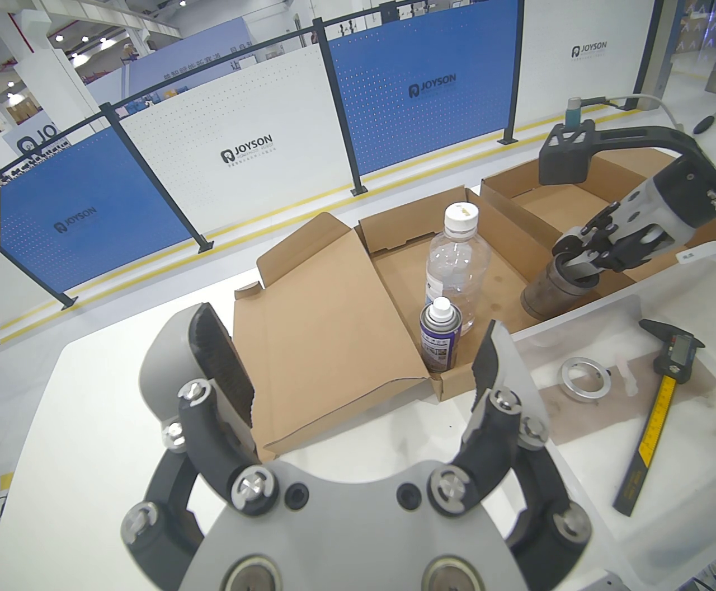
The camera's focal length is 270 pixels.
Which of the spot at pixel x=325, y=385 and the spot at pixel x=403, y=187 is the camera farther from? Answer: the spot at pixel x=403, y=187
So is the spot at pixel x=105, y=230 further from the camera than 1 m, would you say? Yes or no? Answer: yes
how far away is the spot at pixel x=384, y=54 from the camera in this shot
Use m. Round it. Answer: around 1.8 m
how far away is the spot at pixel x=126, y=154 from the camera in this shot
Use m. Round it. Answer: around 1.8 m
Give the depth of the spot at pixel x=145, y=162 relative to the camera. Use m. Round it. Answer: around 1.9 m
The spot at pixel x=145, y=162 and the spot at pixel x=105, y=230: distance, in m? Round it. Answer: around 0.7 m
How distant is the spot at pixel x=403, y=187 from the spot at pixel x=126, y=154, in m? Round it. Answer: around 2.1 m
